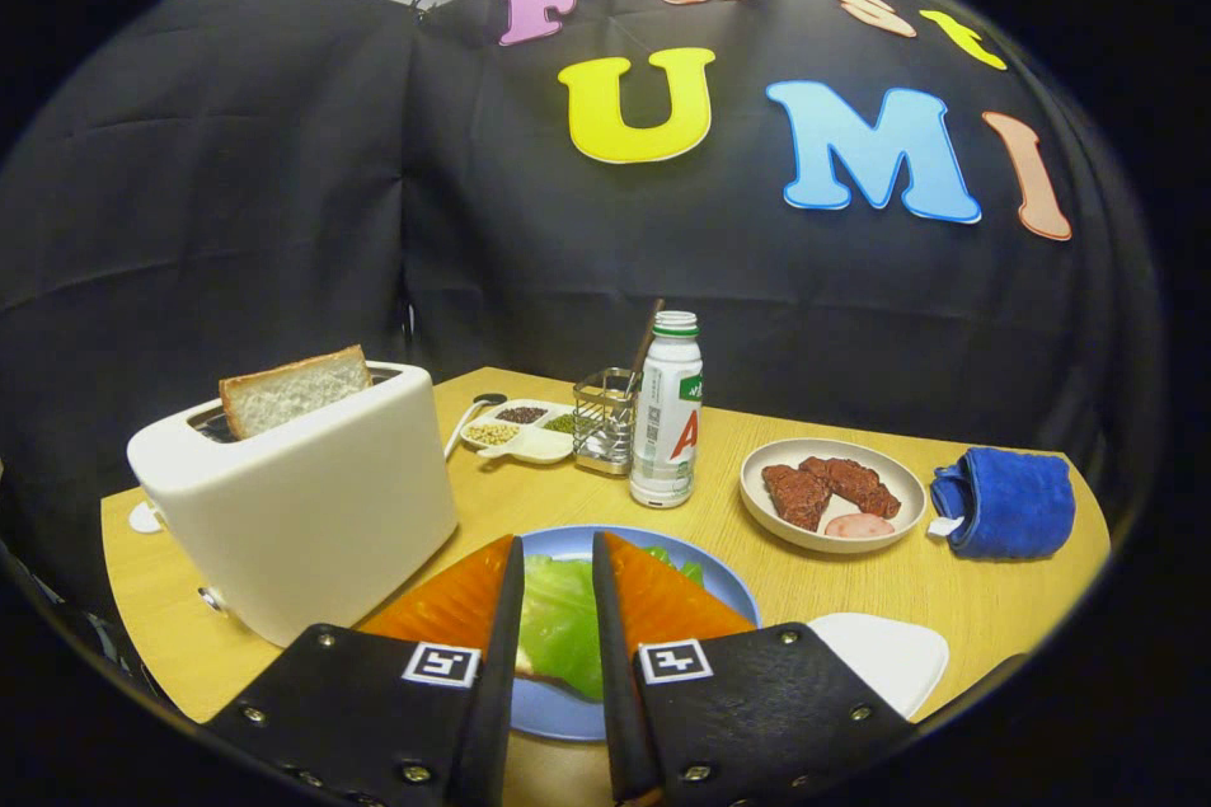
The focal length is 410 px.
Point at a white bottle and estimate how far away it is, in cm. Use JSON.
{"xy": [666, 412], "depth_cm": 33.2}
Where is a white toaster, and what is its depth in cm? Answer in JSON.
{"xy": [309, 501], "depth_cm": 17.4}
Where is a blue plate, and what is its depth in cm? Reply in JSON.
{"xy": [728, 587], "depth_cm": 21.6}
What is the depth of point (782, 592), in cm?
22.3
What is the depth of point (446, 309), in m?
0.89
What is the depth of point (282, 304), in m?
0.68
